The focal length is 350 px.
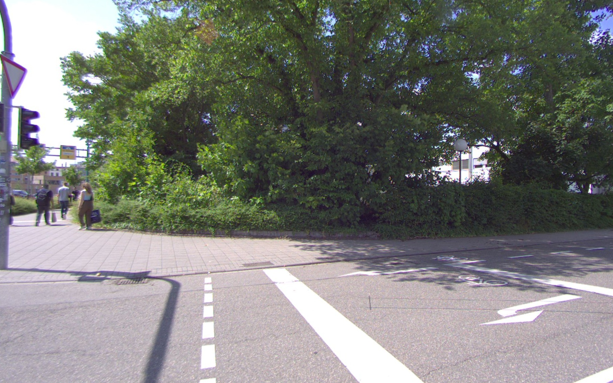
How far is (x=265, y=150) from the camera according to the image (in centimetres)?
1296

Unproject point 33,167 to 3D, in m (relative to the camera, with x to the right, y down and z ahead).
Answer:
(-21.05, -1.77, 27.28)

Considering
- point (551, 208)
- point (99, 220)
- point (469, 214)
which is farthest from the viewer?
point (551, 208)

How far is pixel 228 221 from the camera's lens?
1188cm

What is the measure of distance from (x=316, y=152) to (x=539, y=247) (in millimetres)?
8052

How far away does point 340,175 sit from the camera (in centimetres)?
1205

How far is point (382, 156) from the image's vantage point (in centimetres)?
1233

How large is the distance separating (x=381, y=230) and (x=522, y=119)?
48.4ft

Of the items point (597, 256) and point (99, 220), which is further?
point (99, 220)

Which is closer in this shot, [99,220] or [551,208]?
[99,220]

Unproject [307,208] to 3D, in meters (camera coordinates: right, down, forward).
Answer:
(0.05, 0.59, 12.51)

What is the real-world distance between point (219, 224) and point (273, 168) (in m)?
2.62

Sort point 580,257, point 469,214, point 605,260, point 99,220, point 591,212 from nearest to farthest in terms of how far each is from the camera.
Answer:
point 605,260 < point 580,257 < point 99,220 < point 469,214 < point 591,212

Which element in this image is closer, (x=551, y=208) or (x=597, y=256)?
(x=597, y=256)

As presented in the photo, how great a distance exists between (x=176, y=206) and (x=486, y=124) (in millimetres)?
13744

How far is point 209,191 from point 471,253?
10.2 metres

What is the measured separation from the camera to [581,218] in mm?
18311

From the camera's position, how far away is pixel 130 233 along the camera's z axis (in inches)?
498

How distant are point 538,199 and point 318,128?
35.7 ft

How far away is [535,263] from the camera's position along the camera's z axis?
27.5 ft

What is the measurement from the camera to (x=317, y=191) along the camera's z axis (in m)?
14.0

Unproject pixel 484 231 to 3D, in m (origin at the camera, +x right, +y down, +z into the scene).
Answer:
(7.47, 1.59, 14.64)

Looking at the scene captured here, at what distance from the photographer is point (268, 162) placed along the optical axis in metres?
12.3
